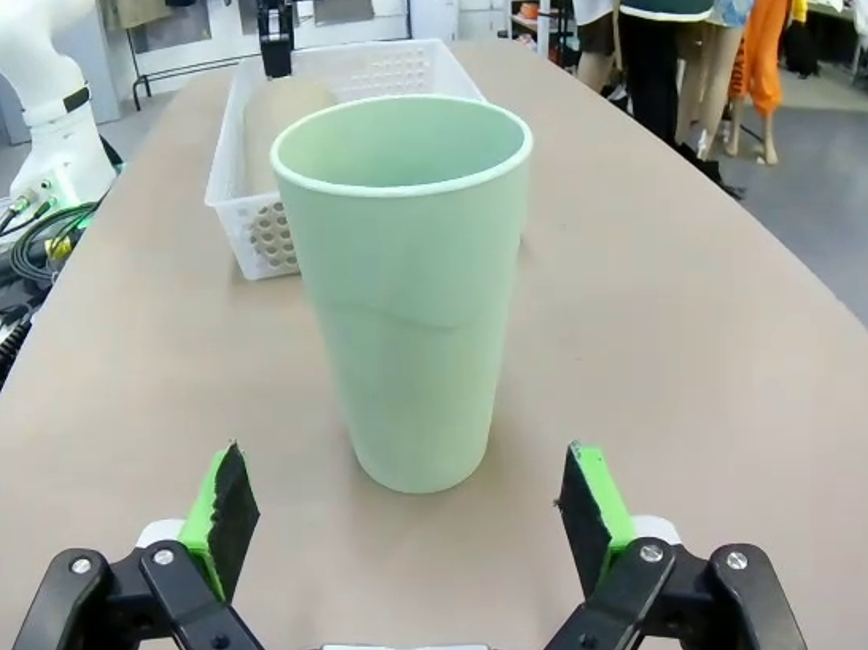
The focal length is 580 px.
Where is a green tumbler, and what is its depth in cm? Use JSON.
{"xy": [404, 304], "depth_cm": 18.3}
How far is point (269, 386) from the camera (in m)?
0.319
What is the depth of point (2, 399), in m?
0.314
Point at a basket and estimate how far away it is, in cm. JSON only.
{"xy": [253, 204], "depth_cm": 35.0}
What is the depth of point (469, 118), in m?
0.214
